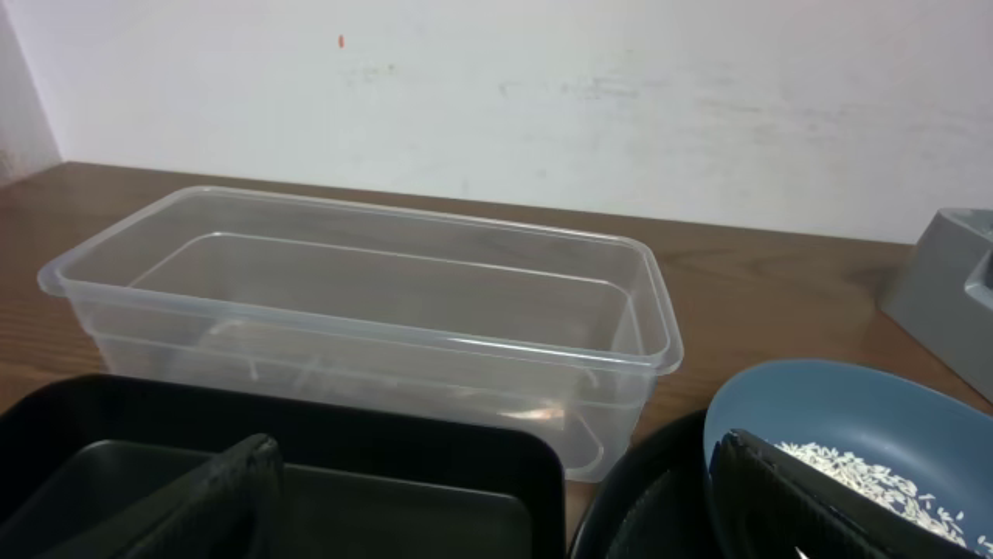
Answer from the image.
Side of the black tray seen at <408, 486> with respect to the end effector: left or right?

left

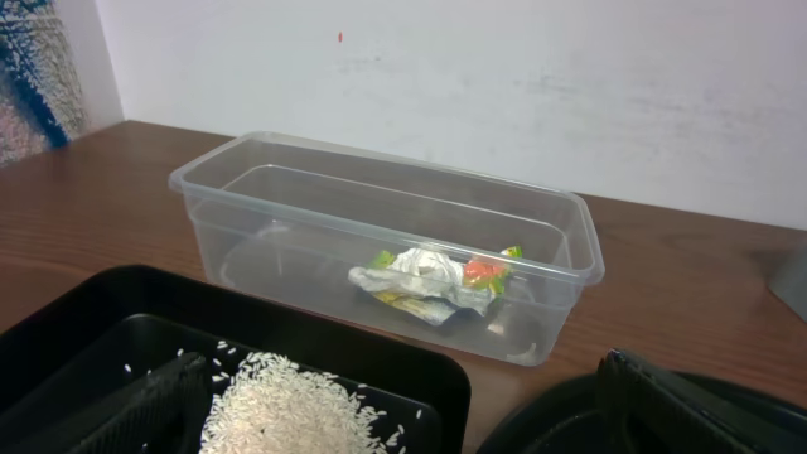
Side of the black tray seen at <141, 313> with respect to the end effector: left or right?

left

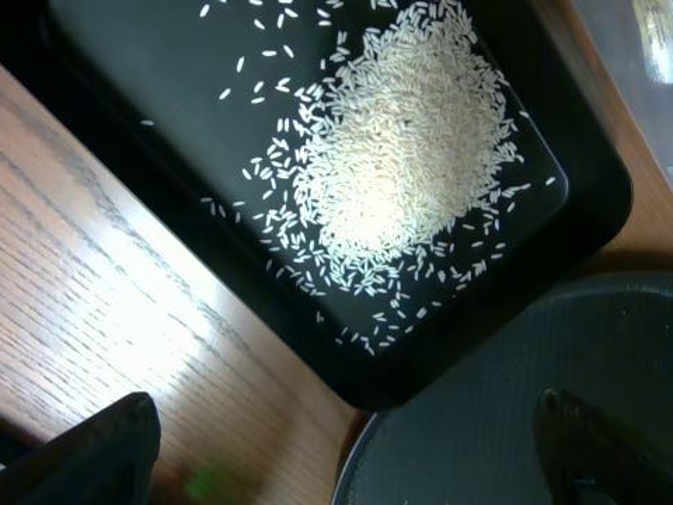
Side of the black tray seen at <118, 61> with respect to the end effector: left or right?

left

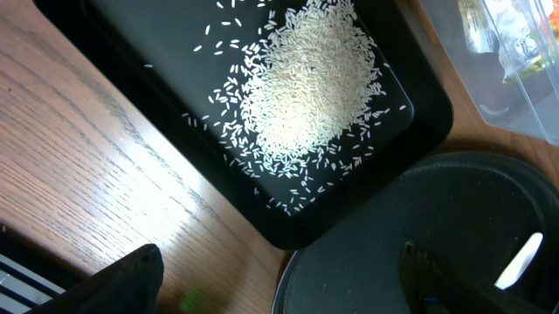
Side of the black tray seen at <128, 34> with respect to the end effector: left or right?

left

